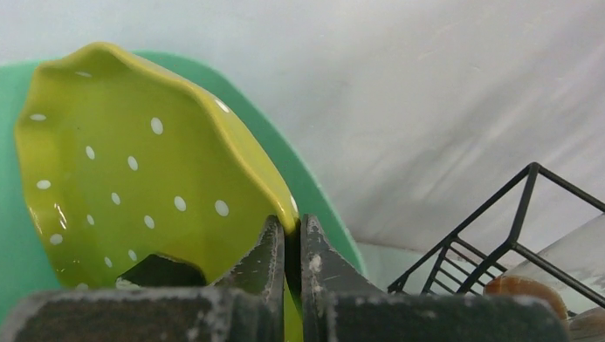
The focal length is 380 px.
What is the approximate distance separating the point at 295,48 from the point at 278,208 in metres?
0.18

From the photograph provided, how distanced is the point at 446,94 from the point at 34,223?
302mm

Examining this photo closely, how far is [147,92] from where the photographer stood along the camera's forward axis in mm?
161

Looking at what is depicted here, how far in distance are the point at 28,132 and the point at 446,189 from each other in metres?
0.37

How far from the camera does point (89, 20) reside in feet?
0.88

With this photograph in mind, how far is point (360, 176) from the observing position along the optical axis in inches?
15.52

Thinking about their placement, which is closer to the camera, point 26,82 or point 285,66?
point 26,82

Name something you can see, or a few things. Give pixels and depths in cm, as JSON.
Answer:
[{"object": "lime-green dotted plate", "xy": [123, 170], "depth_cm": 18.5}]

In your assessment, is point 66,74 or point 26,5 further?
point 26,5

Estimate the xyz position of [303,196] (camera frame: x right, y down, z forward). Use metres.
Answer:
(0.000, 0.013, 0.195)

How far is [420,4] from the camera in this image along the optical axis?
0.818 feet

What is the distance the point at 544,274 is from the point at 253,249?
0.25 meters

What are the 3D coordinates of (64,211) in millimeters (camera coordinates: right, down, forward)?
(-138, 24, 213)

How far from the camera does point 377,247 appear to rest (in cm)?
48.2

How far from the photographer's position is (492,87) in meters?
0.30

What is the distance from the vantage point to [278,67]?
0.29 metres

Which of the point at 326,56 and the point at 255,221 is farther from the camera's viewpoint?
the point at 326,56

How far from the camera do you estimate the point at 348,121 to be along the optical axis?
33.3cm
